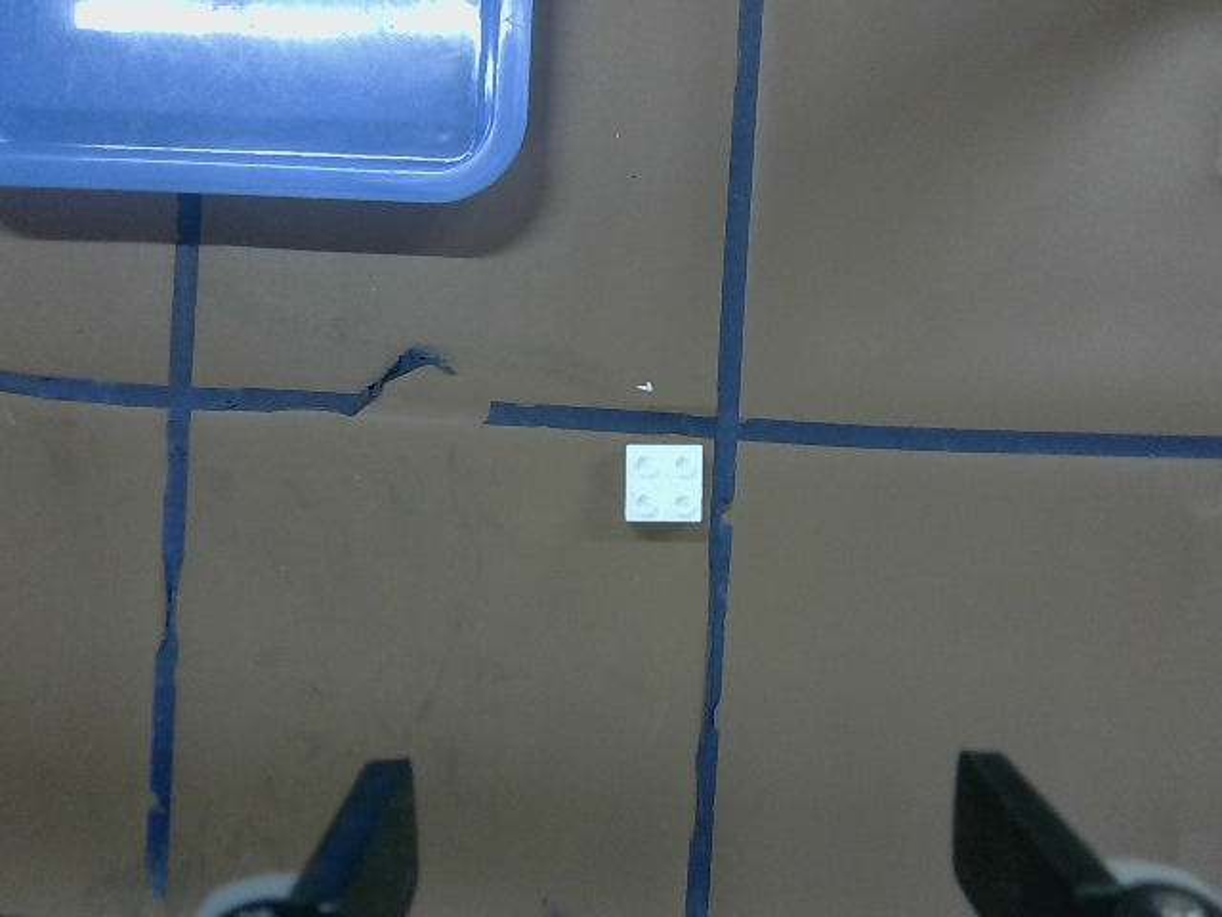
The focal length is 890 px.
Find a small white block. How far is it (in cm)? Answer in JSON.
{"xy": [663, 476], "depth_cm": 36.5}
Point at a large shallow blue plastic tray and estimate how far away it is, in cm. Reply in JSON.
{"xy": [371, 100], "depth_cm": 38.4}
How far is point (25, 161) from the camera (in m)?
0.355
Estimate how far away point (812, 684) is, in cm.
38.7
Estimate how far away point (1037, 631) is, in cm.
38.8
